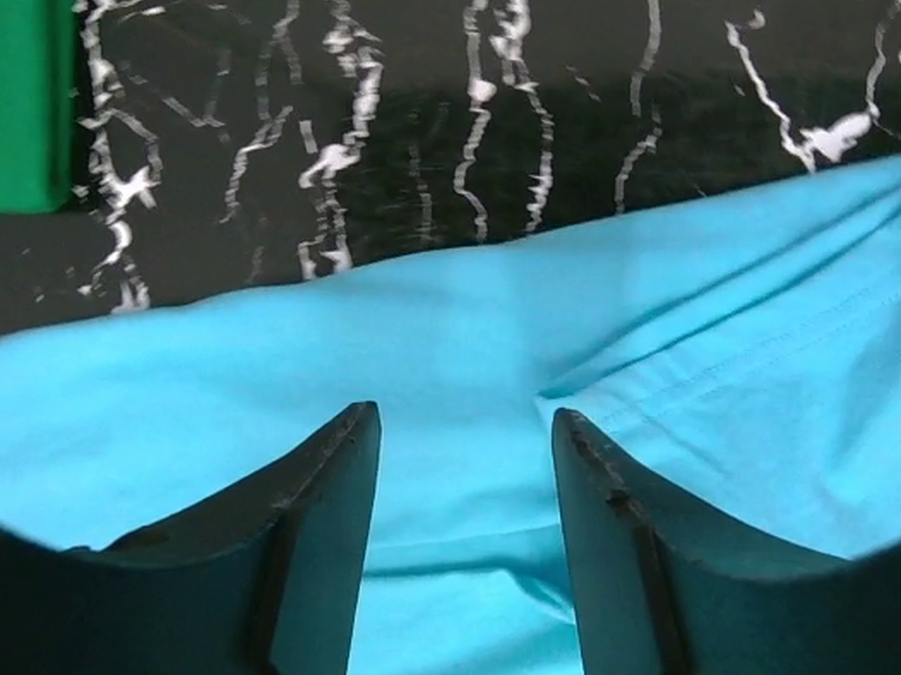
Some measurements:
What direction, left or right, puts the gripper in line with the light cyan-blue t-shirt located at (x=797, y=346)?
right
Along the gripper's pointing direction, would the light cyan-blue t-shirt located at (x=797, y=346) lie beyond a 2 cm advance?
Yes.
